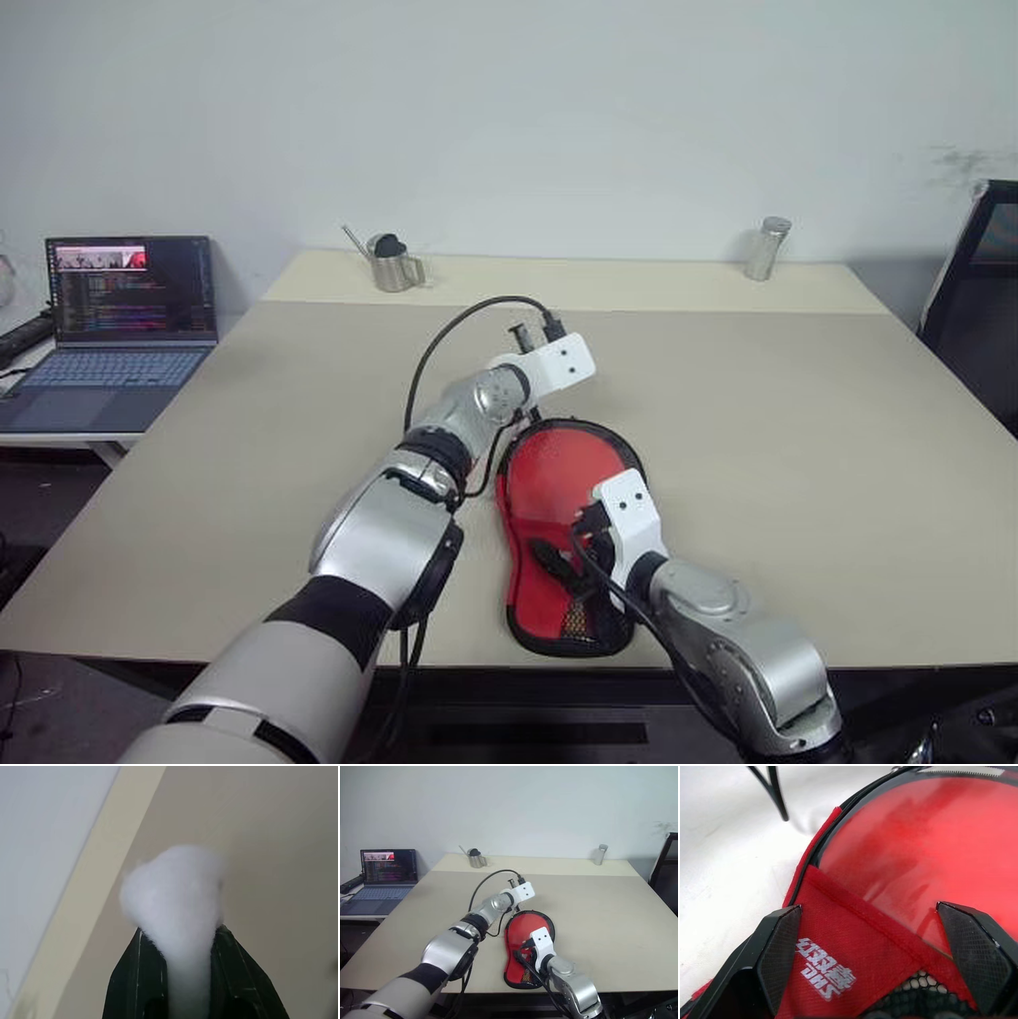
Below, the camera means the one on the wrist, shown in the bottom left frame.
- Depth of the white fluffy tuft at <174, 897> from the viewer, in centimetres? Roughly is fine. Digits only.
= 7
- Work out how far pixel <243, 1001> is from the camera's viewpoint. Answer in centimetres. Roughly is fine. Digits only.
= 6
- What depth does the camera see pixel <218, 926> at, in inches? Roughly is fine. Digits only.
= 3
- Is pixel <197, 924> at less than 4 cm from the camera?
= no
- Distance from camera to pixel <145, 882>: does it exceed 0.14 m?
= no
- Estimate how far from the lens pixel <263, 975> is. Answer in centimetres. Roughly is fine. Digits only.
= 6
